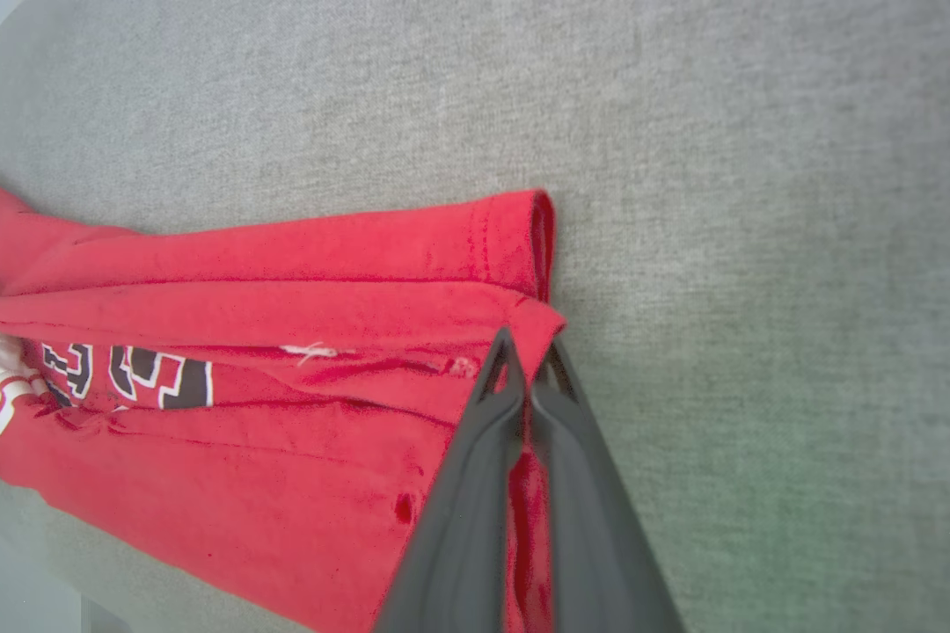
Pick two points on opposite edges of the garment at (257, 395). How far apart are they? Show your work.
True size ≈ 13.8 cm
Edges: (250, 599), (263, 226)
Apparent size = √((263 - 250)² + (599 - 226)²) = 373 px
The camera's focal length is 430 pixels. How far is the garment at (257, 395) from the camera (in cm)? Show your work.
Depth = focal length · true size / apparent size = 430 · 13.8 / 373 = 15.9 cm
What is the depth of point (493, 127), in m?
0.124
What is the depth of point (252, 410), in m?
0.152
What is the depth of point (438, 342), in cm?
11.8
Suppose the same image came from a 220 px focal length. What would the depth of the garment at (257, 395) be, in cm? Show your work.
Depth = focal length · true size / apparent size = 220 · 13.8 / 373 = 8.1 cm
